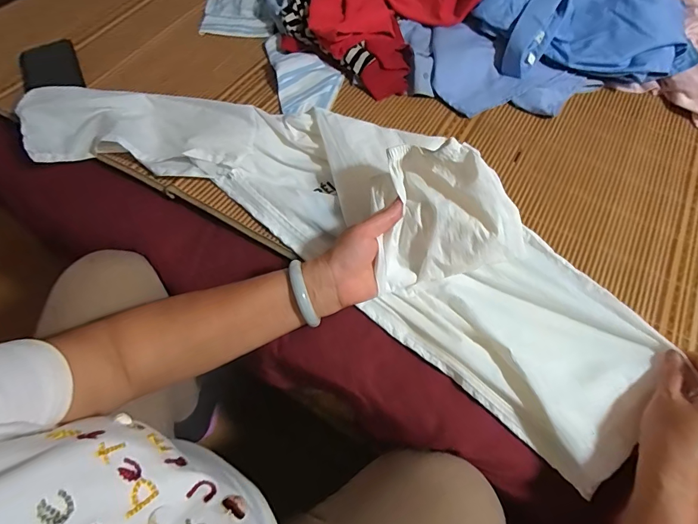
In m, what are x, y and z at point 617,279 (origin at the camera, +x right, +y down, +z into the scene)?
(0.337, 0.020, 0.468)

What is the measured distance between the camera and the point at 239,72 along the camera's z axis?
63.9cm

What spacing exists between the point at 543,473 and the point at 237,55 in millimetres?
735

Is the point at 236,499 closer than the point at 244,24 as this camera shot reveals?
Yes

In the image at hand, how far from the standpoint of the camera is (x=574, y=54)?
604 mm

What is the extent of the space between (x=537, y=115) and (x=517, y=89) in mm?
59

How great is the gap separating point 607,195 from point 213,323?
542 millimetres

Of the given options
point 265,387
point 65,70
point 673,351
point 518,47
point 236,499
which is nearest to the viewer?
point 236,499

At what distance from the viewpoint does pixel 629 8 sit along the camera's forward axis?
574 millimetres

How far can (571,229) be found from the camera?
0.500 metres

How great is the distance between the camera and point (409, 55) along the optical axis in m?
0.610

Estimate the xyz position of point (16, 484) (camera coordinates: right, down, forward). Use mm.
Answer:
(-172, 114, 221)

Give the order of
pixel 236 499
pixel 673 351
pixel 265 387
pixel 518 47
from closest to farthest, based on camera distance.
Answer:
pixel 236 499
pixel 673 351
pixel 518 47
pixel 265 387

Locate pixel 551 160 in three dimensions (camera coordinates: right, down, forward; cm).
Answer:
(30.7, -15.6, 55.8)

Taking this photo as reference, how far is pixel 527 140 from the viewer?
570mm

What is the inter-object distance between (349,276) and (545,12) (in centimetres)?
53.7

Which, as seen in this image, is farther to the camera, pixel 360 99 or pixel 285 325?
pixel 360 99

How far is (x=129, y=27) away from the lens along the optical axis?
28.20 inches

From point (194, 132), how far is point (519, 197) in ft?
1.544

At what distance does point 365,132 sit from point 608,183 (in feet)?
1.192

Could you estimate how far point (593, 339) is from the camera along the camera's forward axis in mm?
399

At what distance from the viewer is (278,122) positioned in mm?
561

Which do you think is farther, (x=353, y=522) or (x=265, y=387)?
(x=265, y=387)
